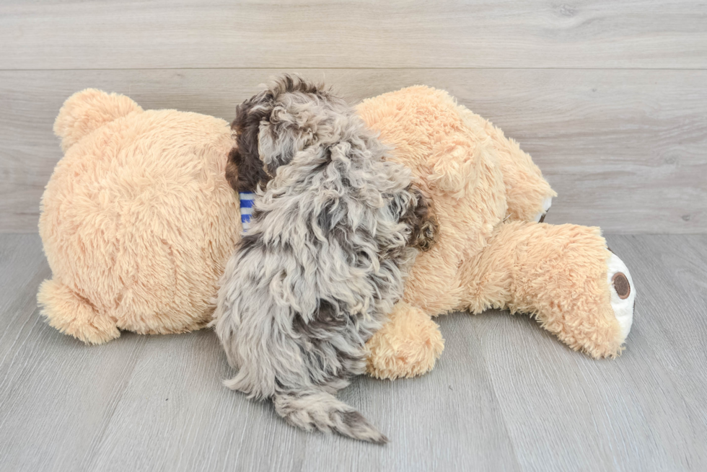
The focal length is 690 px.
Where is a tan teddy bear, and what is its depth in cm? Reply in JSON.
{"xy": [190, 225], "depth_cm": 64.5}
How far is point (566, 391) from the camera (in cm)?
62.2
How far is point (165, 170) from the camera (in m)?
0.66
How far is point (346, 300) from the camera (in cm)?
58.8
